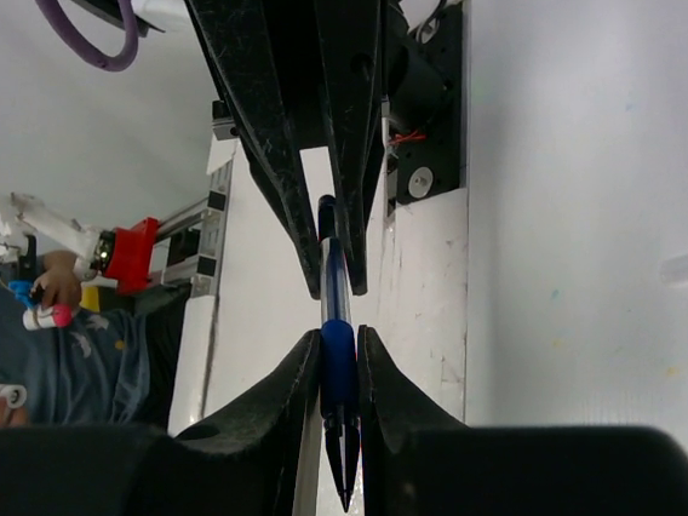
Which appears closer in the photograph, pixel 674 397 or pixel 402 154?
pixel 674 397

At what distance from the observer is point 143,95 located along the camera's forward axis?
1204 millimetres

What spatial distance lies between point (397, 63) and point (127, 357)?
0.96 metres

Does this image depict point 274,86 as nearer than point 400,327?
Yes

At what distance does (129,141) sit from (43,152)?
9.17 inches

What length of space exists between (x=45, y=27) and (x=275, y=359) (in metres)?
0.88

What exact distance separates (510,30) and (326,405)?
0.41 m

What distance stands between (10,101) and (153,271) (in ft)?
1.89

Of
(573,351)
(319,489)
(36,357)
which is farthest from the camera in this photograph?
(36,357)

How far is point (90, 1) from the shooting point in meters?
0.44

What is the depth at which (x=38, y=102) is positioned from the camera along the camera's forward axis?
1.18 meters

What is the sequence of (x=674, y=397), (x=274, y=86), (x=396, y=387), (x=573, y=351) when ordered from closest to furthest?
(x=396, y=387) → (x=274, y=86) → (x=674, y=397) → (x=573, y=351)

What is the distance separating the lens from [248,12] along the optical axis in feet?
0.48

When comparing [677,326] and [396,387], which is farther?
[677,326]

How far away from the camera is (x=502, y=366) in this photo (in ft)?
1.14

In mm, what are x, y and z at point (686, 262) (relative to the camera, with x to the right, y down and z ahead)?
(198, 2, 267)

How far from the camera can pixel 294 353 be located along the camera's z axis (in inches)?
4.51

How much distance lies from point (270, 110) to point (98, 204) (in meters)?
1.70

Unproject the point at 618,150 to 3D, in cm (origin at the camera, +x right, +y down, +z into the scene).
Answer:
(18.4, -7.2, 31.4)

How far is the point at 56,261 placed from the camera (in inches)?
39.04

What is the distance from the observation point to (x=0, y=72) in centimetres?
108.2

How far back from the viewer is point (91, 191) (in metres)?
1.57

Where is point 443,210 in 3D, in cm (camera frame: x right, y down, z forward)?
(9.0, -4.3, 42.9)
